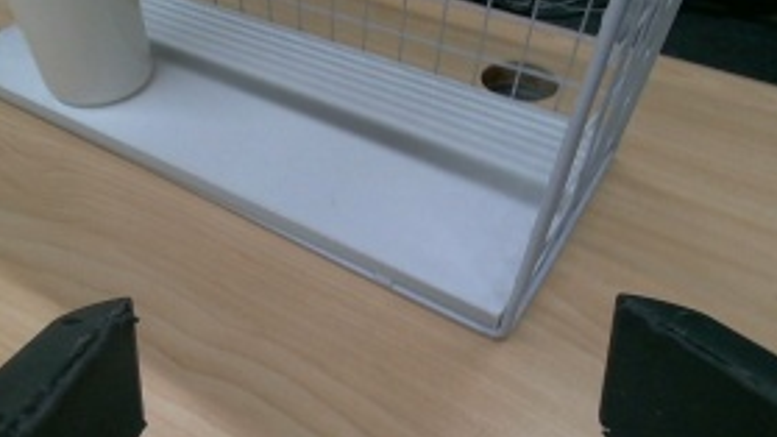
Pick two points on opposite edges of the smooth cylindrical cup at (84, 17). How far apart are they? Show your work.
Actual size ≈ 6.5 cm
Edges: (23, 35), (138, 2)
Size in the image = √((138 - 23)² + (35 - 2)²) = 120 px
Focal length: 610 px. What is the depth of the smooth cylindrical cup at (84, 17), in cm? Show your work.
Depth = focal length · actual size / size in the image = 610 · 6.5 / 120 = 33.0 cm
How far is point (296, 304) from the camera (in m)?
0.28
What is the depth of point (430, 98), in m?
0.35
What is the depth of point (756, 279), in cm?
28.1
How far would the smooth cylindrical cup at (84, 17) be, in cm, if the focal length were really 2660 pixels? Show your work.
Depth = focal length · actual size / size in the image = 2660 · 6.5 / 120 = 144.1 cm
